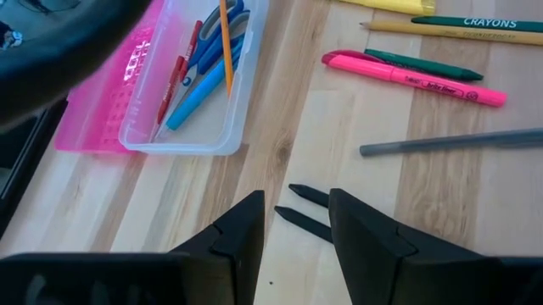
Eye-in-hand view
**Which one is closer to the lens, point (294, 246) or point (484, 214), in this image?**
Point (484, 214).

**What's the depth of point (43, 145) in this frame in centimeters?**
41 cm.

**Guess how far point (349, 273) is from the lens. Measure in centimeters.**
9 cm.

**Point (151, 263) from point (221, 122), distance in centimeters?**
25 cm.

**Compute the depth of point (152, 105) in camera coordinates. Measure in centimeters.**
31 cm.

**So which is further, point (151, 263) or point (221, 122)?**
Point (221, 122).

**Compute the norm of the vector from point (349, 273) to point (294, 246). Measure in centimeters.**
13 cm.

